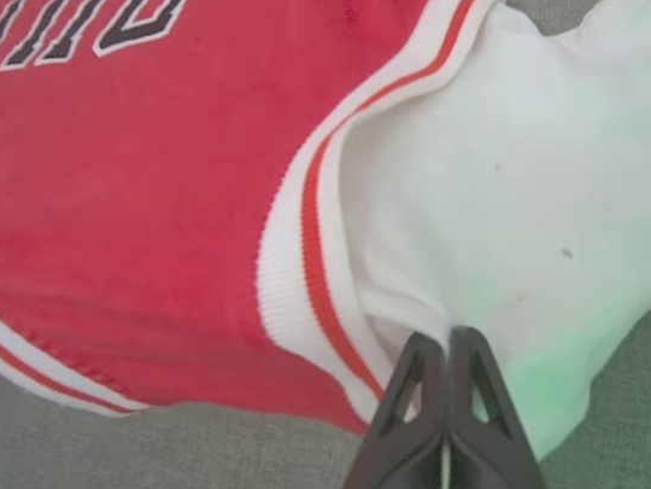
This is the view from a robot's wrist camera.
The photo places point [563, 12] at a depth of 15.6 cm.
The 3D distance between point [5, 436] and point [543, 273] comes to 20.0 cm.
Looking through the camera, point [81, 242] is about 17.8 cm away.
